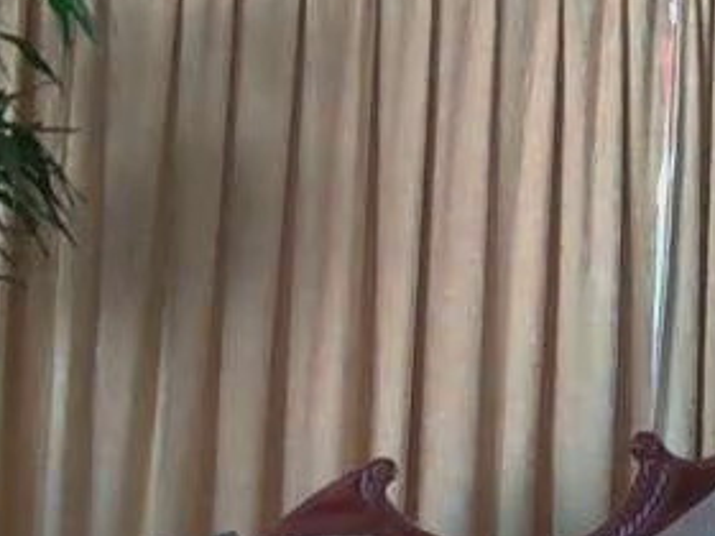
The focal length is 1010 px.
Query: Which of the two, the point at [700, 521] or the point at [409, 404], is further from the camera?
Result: point at [409, 404]
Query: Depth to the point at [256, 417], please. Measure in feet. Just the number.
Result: 8.7
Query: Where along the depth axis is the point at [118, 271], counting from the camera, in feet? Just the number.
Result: 8.9
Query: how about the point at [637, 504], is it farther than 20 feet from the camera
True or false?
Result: False.
